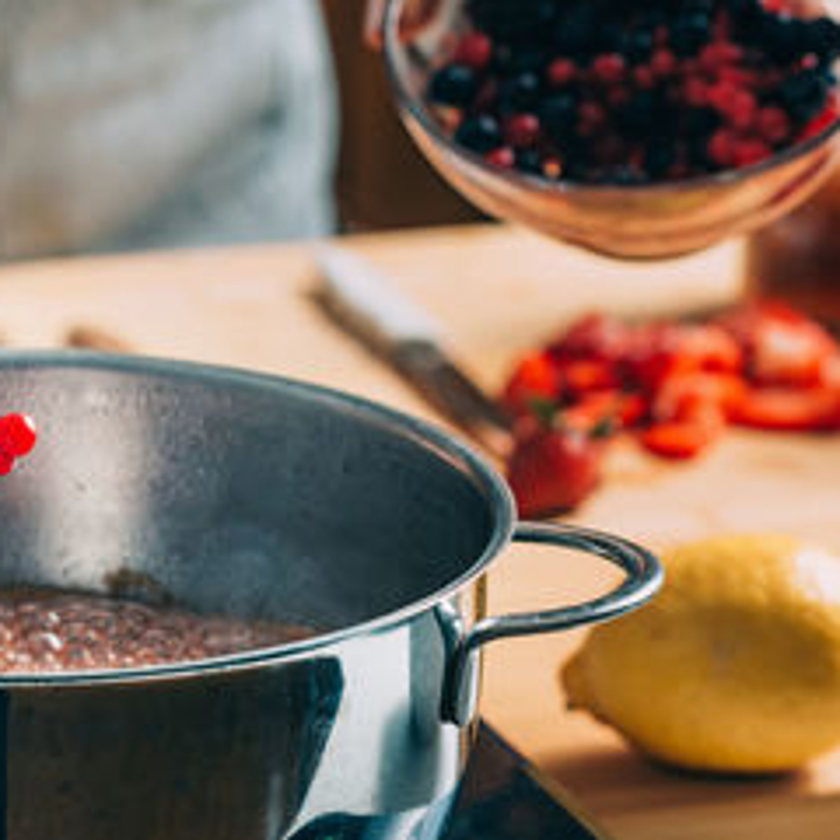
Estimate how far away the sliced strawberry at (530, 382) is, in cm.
120.7
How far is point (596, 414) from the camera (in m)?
1.185
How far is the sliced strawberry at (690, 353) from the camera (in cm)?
121.8
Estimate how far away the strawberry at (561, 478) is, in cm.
111.2
